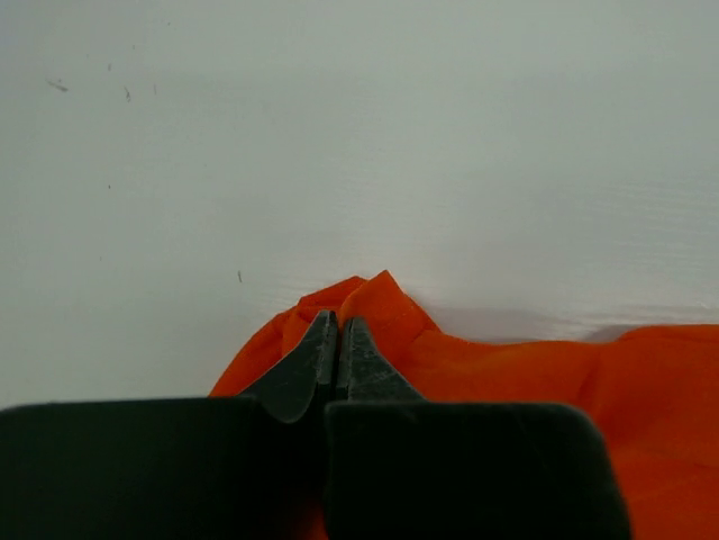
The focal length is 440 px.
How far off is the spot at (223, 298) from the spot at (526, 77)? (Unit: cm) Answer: 19.9
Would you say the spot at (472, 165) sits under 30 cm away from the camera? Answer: yes
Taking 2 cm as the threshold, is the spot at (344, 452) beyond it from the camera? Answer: yes
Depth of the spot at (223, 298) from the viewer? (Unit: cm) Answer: 24.3
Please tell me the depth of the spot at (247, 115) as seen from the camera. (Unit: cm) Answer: 25.6
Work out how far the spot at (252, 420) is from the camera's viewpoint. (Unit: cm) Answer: 4.1
